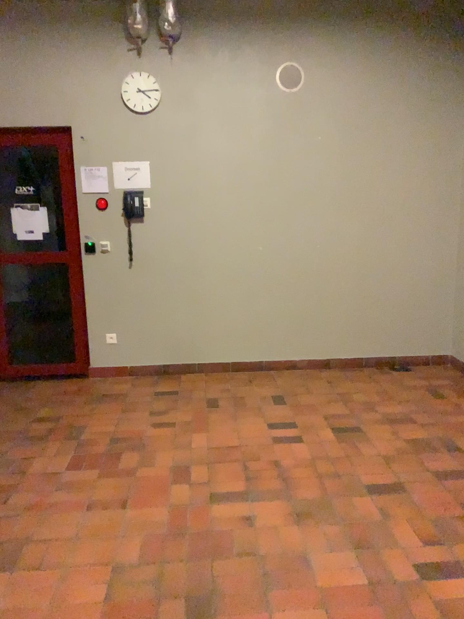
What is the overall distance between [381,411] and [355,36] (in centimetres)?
294

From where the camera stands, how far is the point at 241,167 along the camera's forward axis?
4270mm

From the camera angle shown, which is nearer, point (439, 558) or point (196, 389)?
point (439, 558)

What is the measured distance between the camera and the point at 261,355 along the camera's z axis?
4613 mm

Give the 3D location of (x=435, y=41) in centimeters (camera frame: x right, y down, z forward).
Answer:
(166, -212, 418)

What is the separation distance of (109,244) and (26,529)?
8.16ft

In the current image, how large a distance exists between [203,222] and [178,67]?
1.23 m

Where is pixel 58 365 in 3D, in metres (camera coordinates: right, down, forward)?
(-1.54, 0.56, 4.58)

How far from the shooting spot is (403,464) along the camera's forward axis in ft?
9.48

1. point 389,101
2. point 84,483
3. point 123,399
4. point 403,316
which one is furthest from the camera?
point 403,316

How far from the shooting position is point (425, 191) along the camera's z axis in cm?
439

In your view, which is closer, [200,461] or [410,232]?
[200,461]

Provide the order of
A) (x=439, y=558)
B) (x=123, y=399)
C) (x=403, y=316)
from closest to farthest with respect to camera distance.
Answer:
1. (x=439, y=558)
2. (x=123, y=399)
3. (x=403, y=316)

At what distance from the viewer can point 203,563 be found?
2127mm

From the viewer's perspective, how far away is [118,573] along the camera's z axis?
208 cm

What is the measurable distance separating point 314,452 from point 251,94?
282cm

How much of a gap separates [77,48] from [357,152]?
7.84 ft

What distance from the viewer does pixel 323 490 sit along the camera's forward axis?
8.69ft

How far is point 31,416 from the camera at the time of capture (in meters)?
3.66

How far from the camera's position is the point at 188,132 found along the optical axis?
420cm

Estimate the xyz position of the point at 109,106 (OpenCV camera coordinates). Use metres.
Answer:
(-0.98, -1.57, 4.11)

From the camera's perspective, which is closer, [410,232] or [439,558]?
[439,558]

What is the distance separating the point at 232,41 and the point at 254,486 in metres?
3.33
